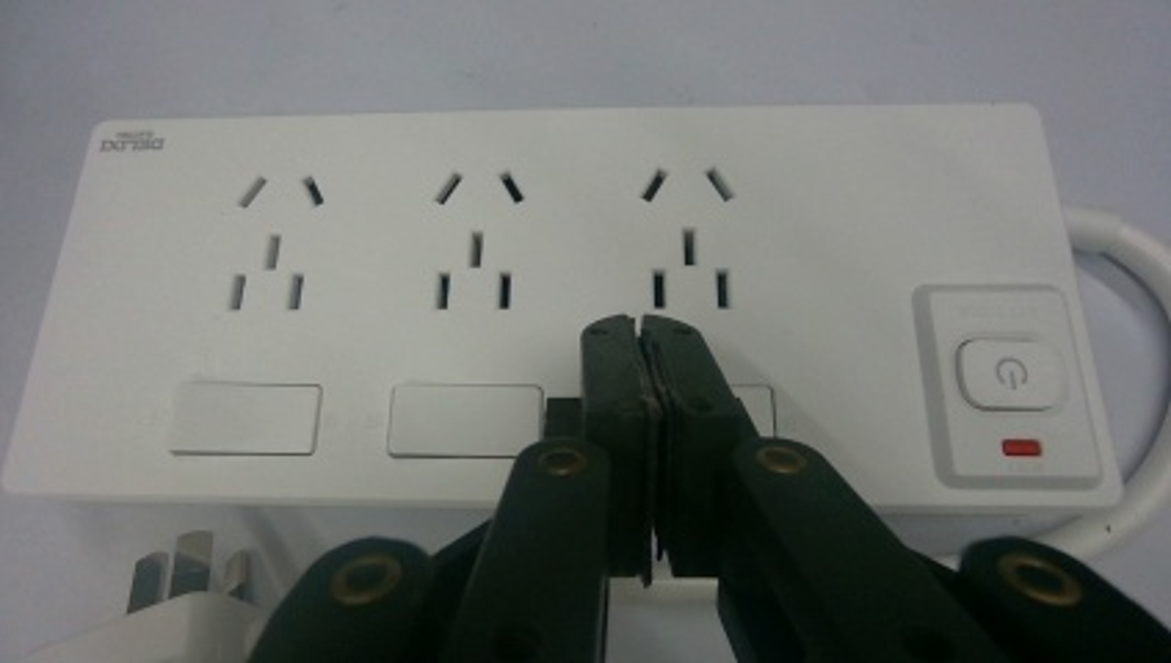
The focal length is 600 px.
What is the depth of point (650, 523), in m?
0.075
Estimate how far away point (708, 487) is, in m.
0.072
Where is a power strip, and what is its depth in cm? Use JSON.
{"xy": [553, 277], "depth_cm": 12.3}
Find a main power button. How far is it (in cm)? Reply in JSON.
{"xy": [1009, 374], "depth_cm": 11.1}
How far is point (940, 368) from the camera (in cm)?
11.3
